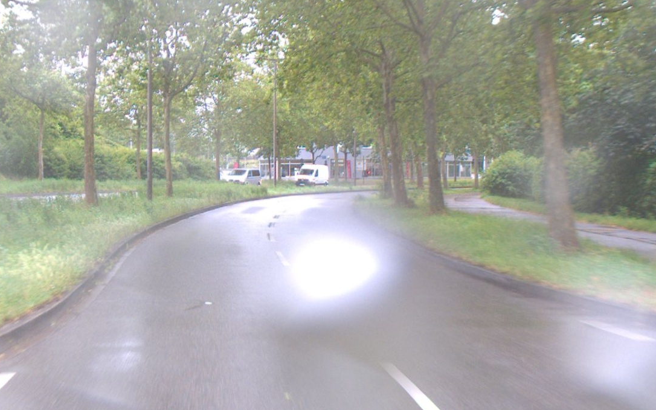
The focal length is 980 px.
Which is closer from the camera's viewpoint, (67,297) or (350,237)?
(67,297)

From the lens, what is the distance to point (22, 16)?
3342 cm

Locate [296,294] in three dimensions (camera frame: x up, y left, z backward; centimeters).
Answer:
(-110, 41, -1260)

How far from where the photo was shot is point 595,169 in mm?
44677

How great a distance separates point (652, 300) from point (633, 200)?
29644 mm

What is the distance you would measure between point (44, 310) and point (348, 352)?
2.74 metres

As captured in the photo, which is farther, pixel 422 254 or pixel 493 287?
pixel 422 254

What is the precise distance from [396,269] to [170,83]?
98.4 ft

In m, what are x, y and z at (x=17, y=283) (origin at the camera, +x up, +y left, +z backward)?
(-0.80, 3.30, -10.18)

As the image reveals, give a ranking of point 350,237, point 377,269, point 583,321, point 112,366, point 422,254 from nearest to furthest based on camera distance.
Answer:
1. point 112,366
2. point 583,321
3. point 377,269
4. point 422,254
5. point 350,237

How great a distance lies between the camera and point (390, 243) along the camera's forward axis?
22.5 meters

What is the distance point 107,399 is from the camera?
8569 mm

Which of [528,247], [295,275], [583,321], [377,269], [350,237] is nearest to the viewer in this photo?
[583,321]

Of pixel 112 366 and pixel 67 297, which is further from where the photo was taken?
pixel 67 297

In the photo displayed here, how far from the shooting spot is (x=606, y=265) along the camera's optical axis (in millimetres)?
14473

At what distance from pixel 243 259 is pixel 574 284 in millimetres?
6422

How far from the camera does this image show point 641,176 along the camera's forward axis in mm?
39156

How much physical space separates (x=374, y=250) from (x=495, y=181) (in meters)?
49.2

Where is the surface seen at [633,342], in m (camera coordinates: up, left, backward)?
(-1.28, -3.00, -9.97)

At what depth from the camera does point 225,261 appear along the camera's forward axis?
16.7 m

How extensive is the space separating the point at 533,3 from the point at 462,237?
4565 mm

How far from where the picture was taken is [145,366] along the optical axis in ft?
25.5

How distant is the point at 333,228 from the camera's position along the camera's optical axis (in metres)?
28.4
